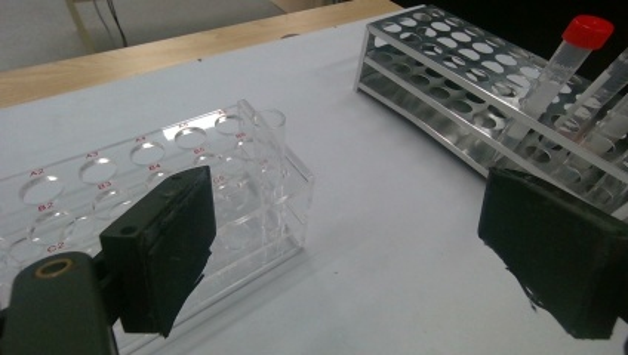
**At what distance from the camera does the spot at x=113, y=67 appear? In centimetres, please.**
37.0cm.

**At what distance from the camera does the spot at x=504, y=277 appear? In centimetres, please.**
22.2cm.

**At what distance from the camera does the spot at x=314, y=51 appear? In centimetres, please.**
40.0cm.

**At what distance from the camera does the spot at x=354, y=71 appear? In centimetres, please.**
38.0cm.

**At what distance from the camera does the spot at x=294, y=120 appear? In centimetres, please.**
31.0cm.

**At what distance from the camera does the spot at x=320, y=80 appear? In centimetres, please.**
36.0cm.

**Report the depth value at the spot at x=304, y=342. In centimetres, please.**
18.3cm.

